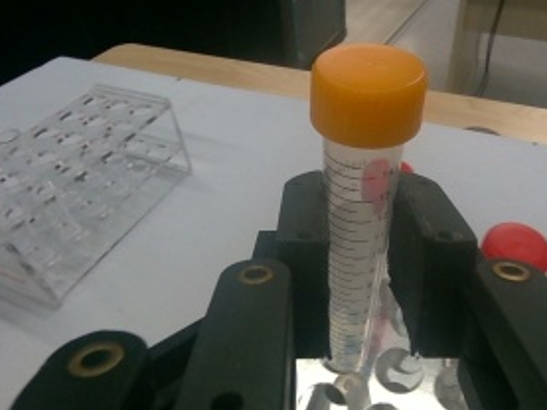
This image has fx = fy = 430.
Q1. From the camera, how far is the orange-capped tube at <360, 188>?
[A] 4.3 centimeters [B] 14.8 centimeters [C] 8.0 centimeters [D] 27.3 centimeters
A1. [C] 8.0 centimeters

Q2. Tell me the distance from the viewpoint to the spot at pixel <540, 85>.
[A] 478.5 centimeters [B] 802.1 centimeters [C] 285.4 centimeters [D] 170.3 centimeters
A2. [D] 170.3 centimeters

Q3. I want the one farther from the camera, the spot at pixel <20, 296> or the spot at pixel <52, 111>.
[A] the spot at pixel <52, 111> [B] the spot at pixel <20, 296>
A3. [A] the spot at pixel <52, 111>

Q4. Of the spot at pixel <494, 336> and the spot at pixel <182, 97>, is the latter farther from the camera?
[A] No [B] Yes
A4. [B] Yes

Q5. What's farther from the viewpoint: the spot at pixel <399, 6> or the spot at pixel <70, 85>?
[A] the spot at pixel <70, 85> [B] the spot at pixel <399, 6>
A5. [B] the spot at pixel <399, 6>

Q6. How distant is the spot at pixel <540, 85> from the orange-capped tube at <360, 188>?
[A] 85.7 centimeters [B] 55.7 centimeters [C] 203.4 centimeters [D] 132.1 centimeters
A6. [C] 203.4 centimeters

